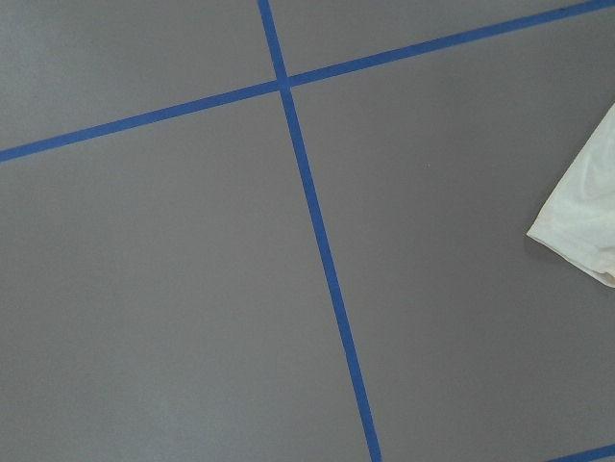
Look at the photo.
Input: Give me the range from the camera to the spot at (x=283, y=241).
1: 16.3 inches
2: 7.9 inches
Output: 1
Input: the spot at (x=130, y=174) further than 11 inches from cam
1: No
2: Yes
Output: 2
Input: the depth at the spot at (x=257, y=403)?
1: 31.0 inches
2: 16.3 inches
Output: 2
